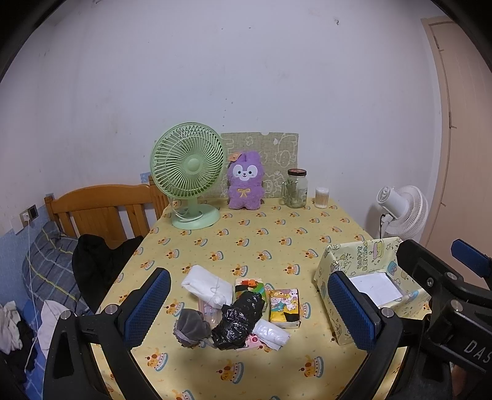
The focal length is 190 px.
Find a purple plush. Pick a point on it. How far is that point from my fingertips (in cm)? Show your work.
Where the fingertips would meet: at (247, 264), depth ~ 13.1 cm
Purple plush: at (245, 182), depth ~ 66.8 cm
Ahead = object depth - fingertip depth = 66.8 - 13.1 = 53.7 cm
Right of the fingertips ~ -0.9 cm
Down from the fingertips ~ -15.3 cm
Total distance = sqrt(ahead**2 + right**2 + down**2) = sqrt(53.7**2 + (-0.9)**2 + (-15.3)**2) = 55.8 cm
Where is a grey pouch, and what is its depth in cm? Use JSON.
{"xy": [190, 327], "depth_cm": 22.9}
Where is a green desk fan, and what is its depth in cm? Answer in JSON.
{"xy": [188, 175], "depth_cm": 46.5}
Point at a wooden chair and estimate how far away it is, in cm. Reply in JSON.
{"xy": [101, 209], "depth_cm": 74.0}
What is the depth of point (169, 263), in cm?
42.4
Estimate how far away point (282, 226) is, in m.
0.582
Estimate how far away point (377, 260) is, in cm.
32.4
